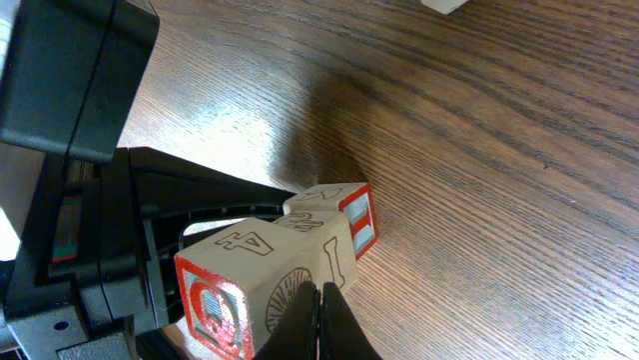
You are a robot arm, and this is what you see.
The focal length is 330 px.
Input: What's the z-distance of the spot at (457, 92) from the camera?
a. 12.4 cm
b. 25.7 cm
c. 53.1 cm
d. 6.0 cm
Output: a. 12.4 cm
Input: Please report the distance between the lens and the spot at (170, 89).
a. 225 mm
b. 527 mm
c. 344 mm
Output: a. 225 mm
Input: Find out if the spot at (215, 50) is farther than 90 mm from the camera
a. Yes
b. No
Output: a. Yes
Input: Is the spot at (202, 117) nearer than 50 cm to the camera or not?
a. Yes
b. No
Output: a. Yes
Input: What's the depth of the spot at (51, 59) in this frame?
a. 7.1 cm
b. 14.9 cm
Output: a. 7.1 cm
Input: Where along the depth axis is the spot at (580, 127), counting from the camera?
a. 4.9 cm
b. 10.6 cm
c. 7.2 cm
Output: b. 10.6 cm
